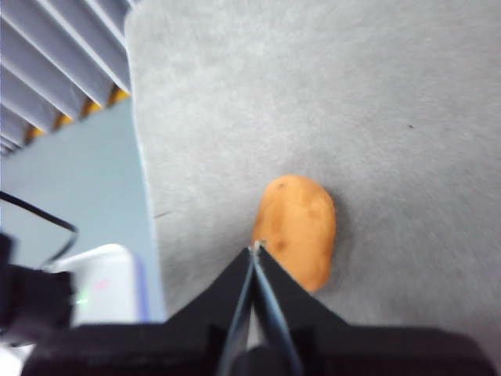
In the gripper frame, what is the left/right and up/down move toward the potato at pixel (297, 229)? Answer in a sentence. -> It's 0.027 meters right and 0.040 meters down.
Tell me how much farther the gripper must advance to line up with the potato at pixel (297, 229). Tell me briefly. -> About 0.095 meters.
